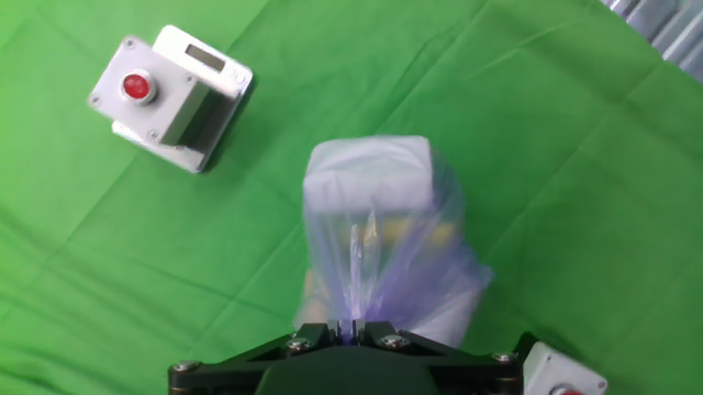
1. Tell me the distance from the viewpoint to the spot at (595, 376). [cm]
~49.6 centimetres.
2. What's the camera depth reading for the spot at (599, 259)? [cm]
~55.2 centimetres.
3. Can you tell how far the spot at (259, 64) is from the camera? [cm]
~53.8 centimetres.
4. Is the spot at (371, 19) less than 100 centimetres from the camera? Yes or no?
Yes.
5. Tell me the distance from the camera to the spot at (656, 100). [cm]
~54.2 centimetres.
